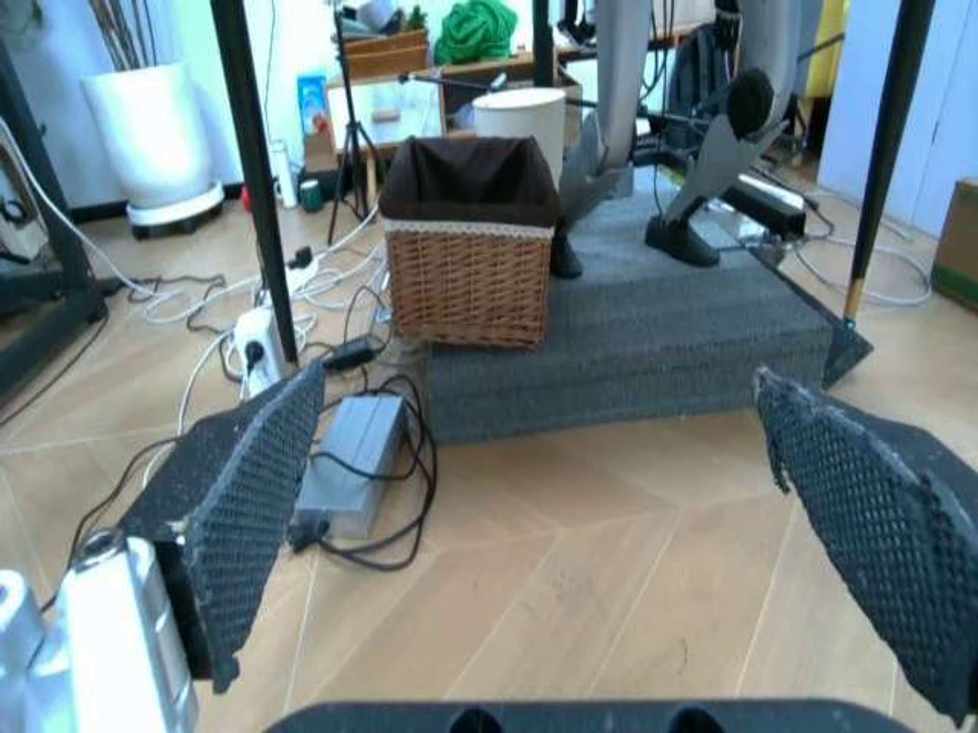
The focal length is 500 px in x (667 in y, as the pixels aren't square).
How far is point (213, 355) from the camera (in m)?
1.341
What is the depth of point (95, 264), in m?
1.977
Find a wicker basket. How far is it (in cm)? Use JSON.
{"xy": [466, 278], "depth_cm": 91.7}
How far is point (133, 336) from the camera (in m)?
1.466
